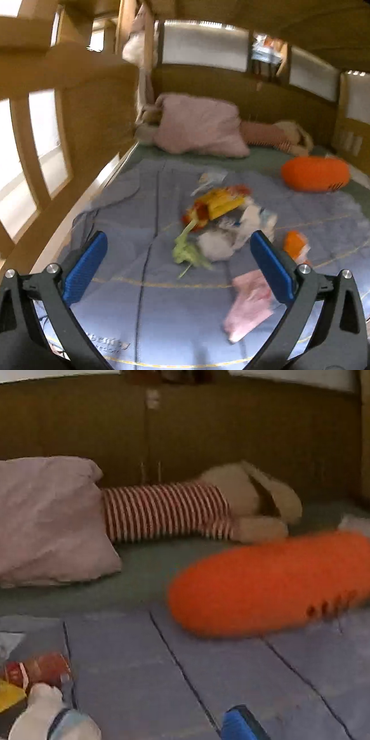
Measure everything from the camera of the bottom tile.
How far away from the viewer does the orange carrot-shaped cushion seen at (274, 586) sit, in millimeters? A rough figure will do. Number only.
625
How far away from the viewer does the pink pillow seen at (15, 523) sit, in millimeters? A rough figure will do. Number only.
845
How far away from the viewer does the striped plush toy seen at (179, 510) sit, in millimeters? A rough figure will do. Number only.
1134
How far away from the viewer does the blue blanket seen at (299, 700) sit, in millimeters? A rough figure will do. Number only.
498
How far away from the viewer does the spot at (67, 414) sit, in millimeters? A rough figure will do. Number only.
1282
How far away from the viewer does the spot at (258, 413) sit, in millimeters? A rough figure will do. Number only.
1513
